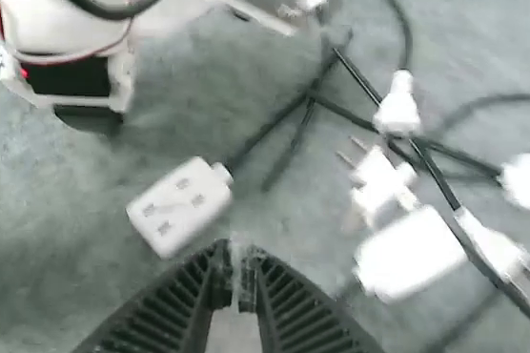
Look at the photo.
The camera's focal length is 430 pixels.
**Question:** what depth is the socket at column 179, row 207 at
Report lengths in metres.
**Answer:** 0.236m

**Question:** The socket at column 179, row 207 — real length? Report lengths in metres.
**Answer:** 0.058m

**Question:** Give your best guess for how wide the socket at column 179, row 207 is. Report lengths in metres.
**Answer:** 0.035m

